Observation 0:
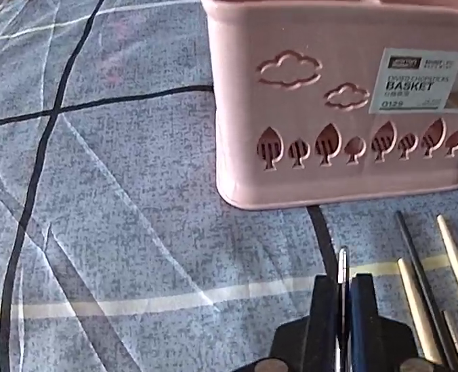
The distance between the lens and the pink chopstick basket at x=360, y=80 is 166 millimeters.
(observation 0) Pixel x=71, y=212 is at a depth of 223 millimeters.
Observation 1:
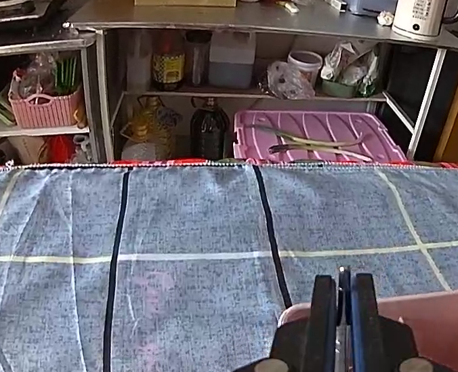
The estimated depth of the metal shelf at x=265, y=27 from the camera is 1043 millimeters.
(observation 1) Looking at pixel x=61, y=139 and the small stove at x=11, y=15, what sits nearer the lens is the small stove at x=11, y=15.
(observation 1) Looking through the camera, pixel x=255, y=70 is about 1509 millimeters away.
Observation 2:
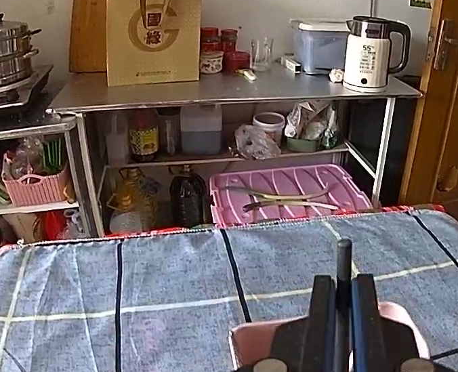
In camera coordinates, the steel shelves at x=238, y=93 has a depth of 1259 millimeters.
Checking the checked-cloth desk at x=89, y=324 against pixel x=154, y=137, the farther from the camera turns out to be pixel x=154, y=137.
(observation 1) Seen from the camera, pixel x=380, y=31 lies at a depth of 1119 millimeters.
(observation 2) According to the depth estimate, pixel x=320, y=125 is 1641 millimeters from the camera.
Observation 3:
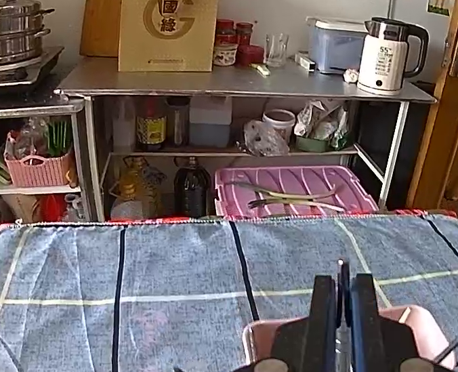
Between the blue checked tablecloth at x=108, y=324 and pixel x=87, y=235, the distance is 168 millimeters.
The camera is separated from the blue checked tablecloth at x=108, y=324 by 454 millimeters.
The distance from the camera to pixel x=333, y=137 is 1631 millimeters.
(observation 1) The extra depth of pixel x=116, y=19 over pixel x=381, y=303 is 813 millimeters.
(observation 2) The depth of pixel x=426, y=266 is 563 millimeters.
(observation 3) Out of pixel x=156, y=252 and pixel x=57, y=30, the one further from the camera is pixel x=57, y=30.
